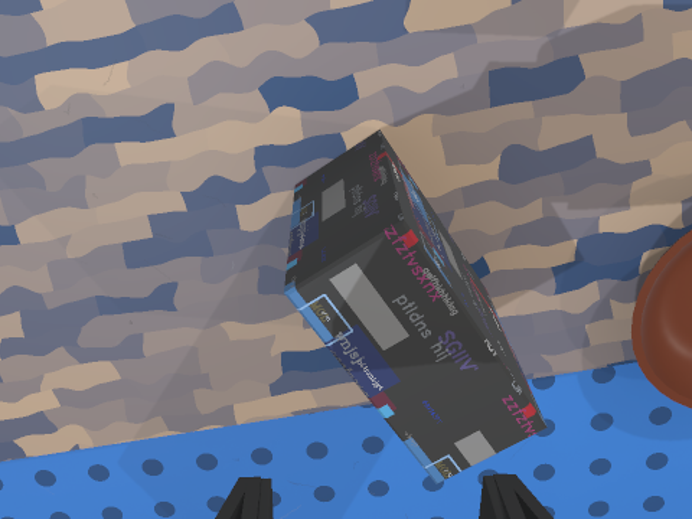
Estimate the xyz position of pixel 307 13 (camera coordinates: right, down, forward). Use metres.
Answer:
(-0.011, -0.070, 0.211)

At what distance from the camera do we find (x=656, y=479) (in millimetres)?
289

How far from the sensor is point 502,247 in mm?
244

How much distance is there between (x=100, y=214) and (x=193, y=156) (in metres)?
0.037

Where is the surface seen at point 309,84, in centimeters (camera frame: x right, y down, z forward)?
(-1.1, -5.2, 21.9)

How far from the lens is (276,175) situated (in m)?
0.231

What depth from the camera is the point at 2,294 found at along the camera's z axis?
246 mm

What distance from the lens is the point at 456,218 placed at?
0.784 ft

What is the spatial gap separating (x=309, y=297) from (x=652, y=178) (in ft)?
0.427

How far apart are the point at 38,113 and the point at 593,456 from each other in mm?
230

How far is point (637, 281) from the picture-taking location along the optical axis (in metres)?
0.250

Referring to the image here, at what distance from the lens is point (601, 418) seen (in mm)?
276

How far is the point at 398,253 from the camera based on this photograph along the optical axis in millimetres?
161

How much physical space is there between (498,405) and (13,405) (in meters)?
0.180
